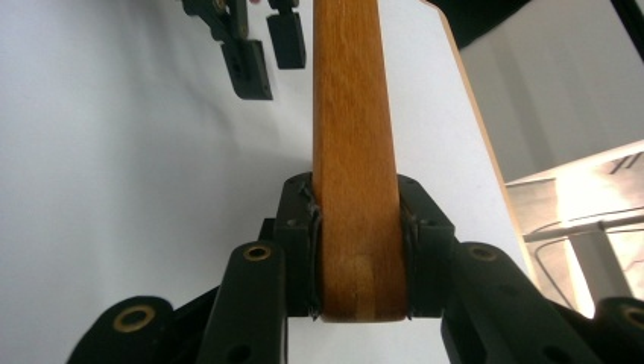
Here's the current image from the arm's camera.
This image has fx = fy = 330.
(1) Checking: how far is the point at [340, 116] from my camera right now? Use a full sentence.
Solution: Measured from the camera, the point at [340, 116] is 94 mm away.
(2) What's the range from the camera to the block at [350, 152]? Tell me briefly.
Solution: The camera depth at the block at [350, 152] is 91 mm.
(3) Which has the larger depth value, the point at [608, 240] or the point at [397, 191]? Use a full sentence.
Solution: In this photo, of the point at [608, 240] and the point at [397, 191], the more distant one is the point at [608, 240].
